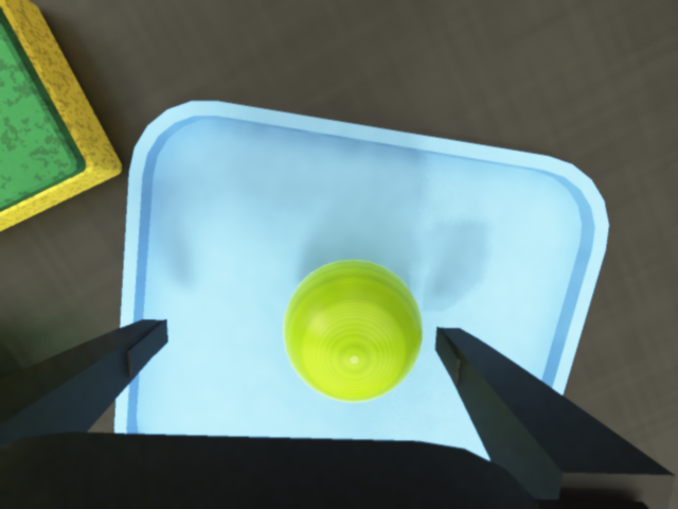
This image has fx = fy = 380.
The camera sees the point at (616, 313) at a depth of 14.1 cm.
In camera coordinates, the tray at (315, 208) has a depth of 13.3 cm.
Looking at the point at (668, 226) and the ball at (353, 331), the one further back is the point at (668, 226).
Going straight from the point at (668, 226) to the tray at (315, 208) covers 12.6 cm.
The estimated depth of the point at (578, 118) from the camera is 12.9 cm.
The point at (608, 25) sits 12.4 cm from the camera.
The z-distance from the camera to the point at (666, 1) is 12.2 cm.
